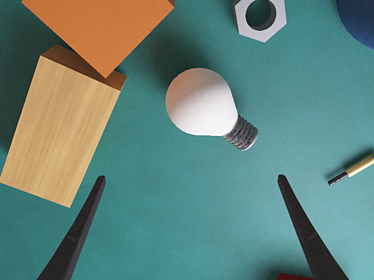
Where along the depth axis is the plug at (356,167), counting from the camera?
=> 25.1 centimeters
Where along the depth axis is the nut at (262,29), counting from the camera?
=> 20.6 centimeters
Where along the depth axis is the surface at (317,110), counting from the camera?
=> 23.9 centimeters
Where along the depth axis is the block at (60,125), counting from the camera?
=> 21.2 centimeters
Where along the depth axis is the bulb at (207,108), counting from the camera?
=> 19.8 centimeters
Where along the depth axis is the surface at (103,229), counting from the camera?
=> 27.9 centimeters
